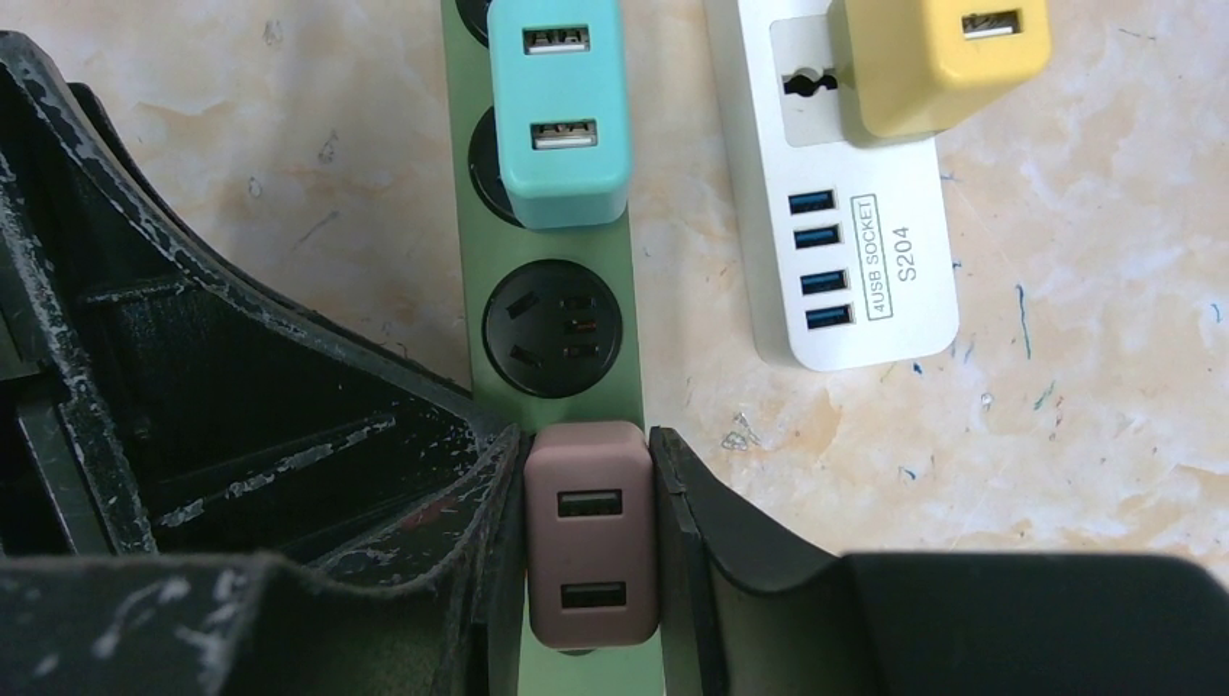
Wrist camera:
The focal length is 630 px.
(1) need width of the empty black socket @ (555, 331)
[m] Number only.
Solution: 0.037
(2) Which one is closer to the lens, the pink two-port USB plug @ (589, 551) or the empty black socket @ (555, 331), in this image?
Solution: pink two-port USB plug
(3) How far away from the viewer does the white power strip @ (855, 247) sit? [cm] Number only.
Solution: 16.8
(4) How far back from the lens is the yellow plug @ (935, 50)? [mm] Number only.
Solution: 123
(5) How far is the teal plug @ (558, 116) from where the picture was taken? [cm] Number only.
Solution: 11.7
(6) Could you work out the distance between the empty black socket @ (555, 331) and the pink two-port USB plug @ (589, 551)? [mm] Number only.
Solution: 63
